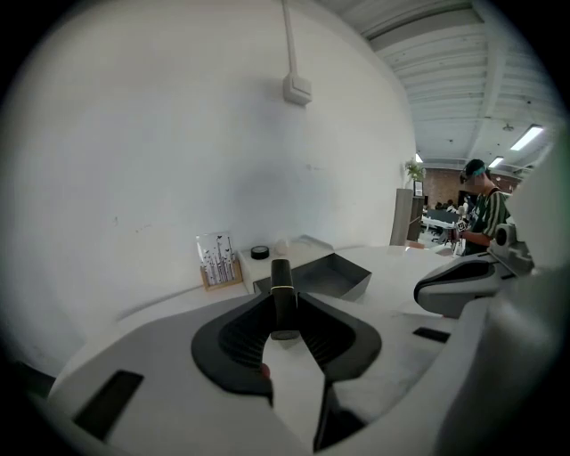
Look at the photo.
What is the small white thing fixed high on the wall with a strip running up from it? It looks like an electrical switch or socket box with a cable cover running up the wall.
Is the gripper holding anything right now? Yes, it seems to be holding a dark, upright, cylindrical object with a thin light band around it.
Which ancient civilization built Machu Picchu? The Inca
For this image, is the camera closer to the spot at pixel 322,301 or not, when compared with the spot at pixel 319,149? Yes
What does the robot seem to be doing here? It seems to be picking up or moving a small dark object over a white table.
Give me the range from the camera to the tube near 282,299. It's about 102 millimeters away.
